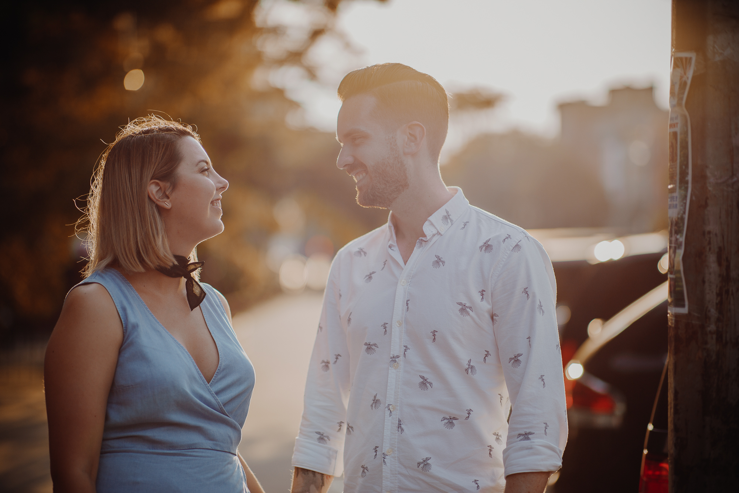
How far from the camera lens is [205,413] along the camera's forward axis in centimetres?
211

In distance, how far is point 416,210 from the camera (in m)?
2.49

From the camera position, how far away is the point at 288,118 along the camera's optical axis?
16.9 metres

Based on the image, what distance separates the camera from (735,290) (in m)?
1.77

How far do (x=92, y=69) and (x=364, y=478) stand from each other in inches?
343

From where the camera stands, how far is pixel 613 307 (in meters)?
5.13

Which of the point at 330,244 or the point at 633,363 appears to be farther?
the point at 330,244

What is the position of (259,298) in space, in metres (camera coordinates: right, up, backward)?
(-4.61, -2.16, -24.41)

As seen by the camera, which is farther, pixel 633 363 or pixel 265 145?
pixel 265 145

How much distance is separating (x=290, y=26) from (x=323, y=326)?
10.9m

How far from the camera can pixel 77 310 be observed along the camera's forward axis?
6.22ft

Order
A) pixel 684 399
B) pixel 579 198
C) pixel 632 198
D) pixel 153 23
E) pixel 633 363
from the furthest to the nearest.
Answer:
pixel 632 198, pixel 579 198, pixel 153 23, pixel 633 363, pixel 684 399

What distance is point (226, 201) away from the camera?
49.0 feet

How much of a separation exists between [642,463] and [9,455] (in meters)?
6.73

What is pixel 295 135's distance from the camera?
17859mm

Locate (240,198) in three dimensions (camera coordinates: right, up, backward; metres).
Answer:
(-3.38, 1.27, -15.28)

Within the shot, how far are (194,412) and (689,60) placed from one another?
201 centimetres

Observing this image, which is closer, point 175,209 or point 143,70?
point 175,209

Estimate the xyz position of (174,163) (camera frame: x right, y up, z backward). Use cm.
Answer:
(-75, 32, -225)

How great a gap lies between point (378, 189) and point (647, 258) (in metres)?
3.51

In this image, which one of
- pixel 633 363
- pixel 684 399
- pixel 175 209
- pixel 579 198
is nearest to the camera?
pixel 684 399

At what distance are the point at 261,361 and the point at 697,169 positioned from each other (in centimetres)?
1118

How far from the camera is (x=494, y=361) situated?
217 cm
